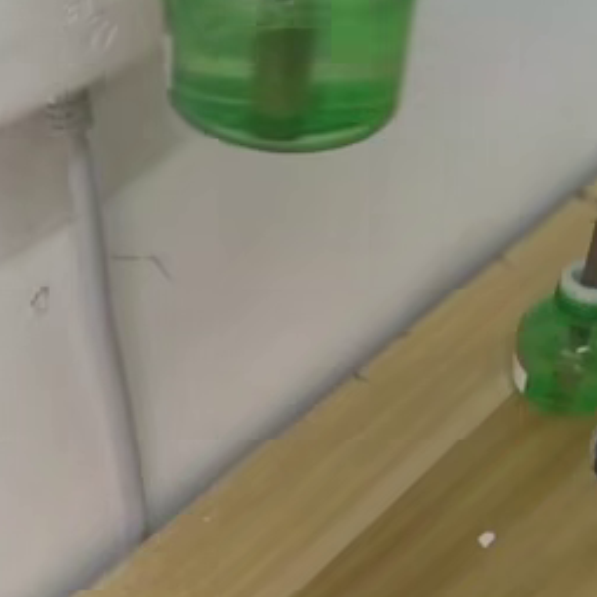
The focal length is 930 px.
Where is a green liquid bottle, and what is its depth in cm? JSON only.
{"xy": [290, 24], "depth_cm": 14.9}
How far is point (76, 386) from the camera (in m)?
0.271
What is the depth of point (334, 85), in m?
0.157
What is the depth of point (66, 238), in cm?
23.8
